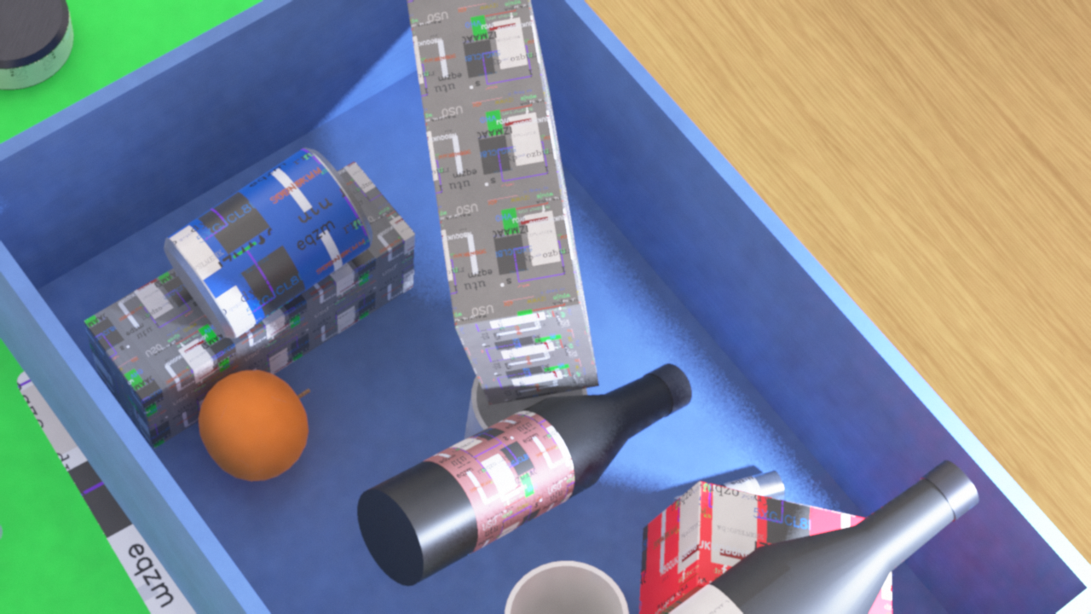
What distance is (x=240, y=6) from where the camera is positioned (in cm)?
143.6

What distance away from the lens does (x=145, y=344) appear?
122.5 cm

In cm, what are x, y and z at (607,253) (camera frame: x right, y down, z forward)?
(4.3, -3.7, 136.9)

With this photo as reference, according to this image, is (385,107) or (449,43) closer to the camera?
(449,43)

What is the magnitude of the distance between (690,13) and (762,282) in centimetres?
117.9

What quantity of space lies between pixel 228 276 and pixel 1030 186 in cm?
136.9

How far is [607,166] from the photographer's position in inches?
52.73

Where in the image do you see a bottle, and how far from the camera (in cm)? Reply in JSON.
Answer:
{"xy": [507, 474], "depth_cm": 112.7}

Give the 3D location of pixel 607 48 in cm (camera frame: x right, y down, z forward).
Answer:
(3.9, -16.4, 124.5)

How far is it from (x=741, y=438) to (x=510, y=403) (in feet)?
0.513

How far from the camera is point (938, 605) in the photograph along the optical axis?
1.276m

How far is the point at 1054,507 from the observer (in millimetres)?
2123

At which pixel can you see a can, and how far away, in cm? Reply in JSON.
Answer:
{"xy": [269, 242], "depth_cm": 118.0}

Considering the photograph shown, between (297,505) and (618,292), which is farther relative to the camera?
(618,292)

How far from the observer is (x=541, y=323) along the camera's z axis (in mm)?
1091

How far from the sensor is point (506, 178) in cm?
109.7

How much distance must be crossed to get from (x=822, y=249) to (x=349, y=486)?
42.45 inches

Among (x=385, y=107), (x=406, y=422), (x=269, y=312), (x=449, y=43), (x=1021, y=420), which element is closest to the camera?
(x=449, y=43)

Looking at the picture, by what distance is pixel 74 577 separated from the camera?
48.47 inches
